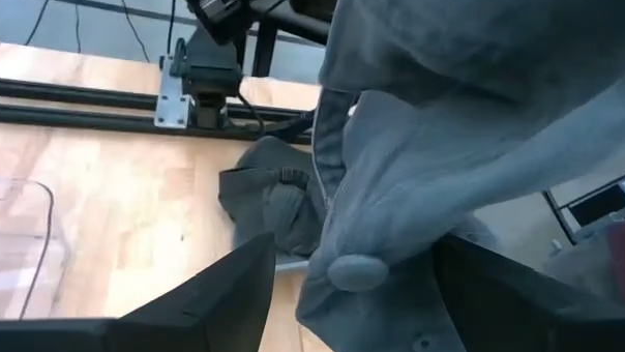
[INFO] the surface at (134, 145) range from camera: 54.9 centimeters
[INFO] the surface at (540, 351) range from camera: 5.9 centimeters
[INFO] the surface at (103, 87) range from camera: 59.8 centimeters
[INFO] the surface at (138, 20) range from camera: 217.5 centimeters
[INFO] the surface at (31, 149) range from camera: 49.8 centimeters
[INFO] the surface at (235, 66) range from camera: 51.0 centimeters
